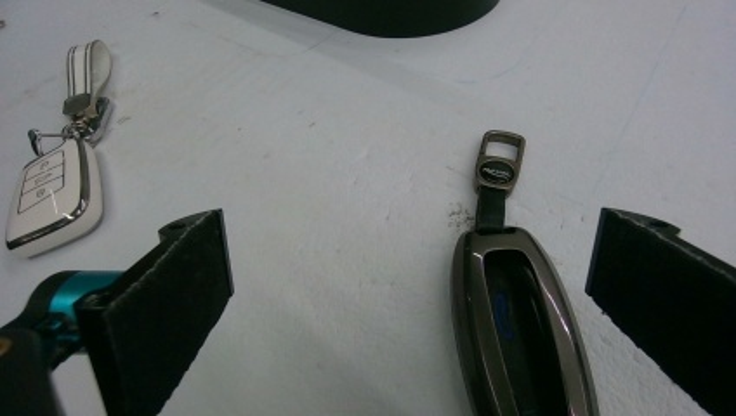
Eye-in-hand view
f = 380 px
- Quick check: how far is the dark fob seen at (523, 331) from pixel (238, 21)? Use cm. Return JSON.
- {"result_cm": 30.3}
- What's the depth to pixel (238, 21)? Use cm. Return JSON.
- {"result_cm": 30.2}
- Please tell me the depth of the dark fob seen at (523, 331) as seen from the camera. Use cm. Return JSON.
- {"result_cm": 13.2}
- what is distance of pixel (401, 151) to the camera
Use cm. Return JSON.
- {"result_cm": 20.1}
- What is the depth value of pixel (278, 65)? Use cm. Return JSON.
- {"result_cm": 26.1}
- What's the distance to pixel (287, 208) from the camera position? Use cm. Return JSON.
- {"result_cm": 18.6}
